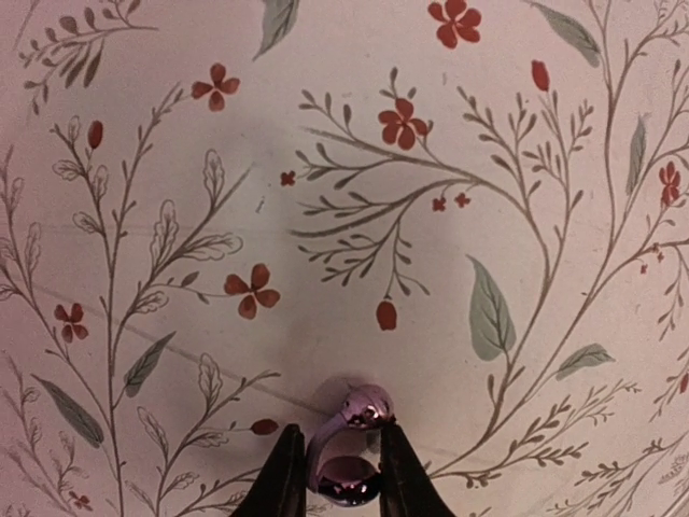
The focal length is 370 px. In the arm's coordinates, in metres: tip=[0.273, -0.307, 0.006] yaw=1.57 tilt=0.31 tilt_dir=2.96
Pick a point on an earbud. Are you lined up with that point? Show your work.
Earbud: pixel (348, 479)
Where the gripper would land: (342, 439)
Gap right in the picture ~ 0.001 m
Gap up in the picture ~ -0.008 m
Picture right, in the arm's axes = (cos(yaw), sin(yaw)) = (cos(1.57), sin(1.57)) = (0.001, 1.000)
Picture up, in the arm's axes = (-sin(yaw), cos(yaw)) = (-1.000, 0.001)
Move = gap right * picture right + gap up * picture up = 0.001 * (0.001, 1.000) + (-0.008) * (-1.000, 0.001) = (0.008, 0.001) m
Target = tip + move = (0.273, -0.307) + (0.008, 0.001) = (0.281, -0.306) m
Distance to move = sqrt(0.008**2 + 0.001**2) = 0.008 m
Lined up (within 0.02 m)? 0.008 < 0.02, so yes
